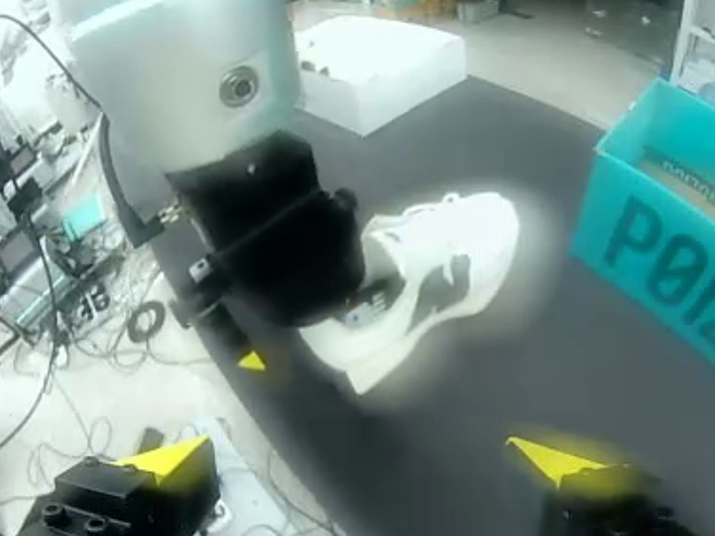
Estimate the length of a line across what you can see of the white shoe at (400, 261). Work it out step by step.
True span: about 12.3 cm
Edges: (372, 221), (443, 322)
Span in pixels = sqrt((443 - 372)^2 + (322 - 221)^2) = 123 px
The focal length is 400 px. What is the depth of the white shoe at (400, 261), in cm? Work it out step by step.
Depth = focal length * true span / span in pixels = 400 * 12.3 / 123 = 40.0 cm
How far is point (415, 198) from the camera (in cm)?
54.2
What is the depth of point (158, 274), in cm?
164.8
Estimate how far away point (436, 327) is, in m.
0.43
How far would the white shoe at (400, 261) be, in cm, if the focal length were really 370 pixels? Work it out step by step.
Depth = focal length * true span / span in pixels = 370 * 12.3 / 123 = 37.0 cm
